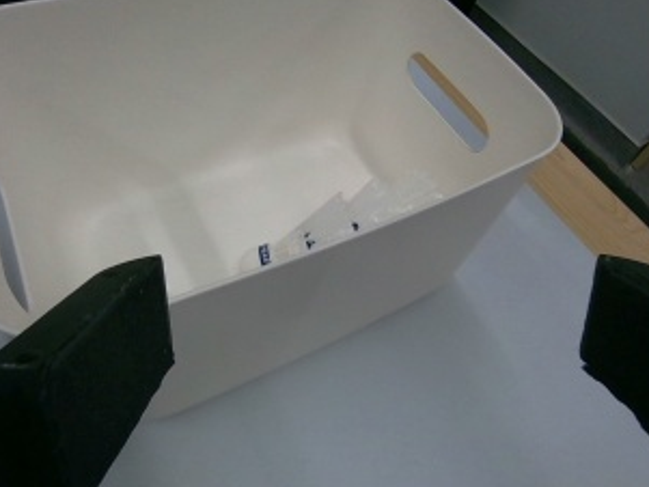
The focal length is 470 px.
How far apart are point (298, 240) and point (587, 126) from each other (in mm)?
1310

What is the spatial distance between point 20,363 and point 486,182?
17.7cm

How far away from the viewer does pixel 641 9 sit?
1.106m

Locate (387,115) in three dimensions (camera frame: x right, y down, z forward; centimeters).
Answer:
(4.7, -9.6, 35.1)

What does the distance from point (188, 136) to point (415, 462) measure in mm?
257

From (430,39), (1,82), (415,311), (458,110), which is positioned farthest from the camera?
(458,110)

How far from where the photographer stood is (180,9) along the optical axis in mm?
262

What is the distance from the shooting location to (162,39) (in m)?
0.271

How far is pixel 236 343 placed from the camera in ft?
0.685

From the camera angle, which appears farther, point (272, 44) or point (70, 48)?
point (272, 44)

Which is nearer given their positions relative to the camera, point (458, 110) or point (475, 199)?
point (475, 199)

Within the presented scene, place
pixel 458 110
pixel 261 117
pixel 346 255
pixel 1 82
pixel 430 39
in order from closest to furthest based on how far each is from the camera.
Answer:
pixel 346 255 < pixel 1 82 < pixel 430 39 < pixel 261 117 < pixel 458 110

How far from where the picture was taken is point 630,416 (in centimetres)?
29.7

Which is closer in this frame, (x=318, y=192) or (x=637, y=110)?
(x=318, y=192)

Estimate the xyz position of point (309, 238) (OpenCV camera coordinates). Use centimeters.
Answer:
(-1.1, -0.4, 33.9)

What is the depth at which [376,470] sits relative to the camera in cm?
26.4

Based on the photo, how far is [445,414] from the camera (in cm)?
28.6

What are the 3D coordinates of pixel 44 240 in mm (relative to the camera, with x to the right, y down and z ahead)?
(-164, -2, 276)

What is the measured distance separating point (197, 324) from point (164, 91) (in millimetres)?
185

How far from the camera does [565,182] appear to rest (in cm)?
43.7

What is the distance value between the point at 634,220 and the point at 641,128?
1044 millimetres

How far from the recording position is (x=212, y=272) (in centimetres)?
31.7

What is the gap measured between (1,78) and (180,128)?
10.7cm
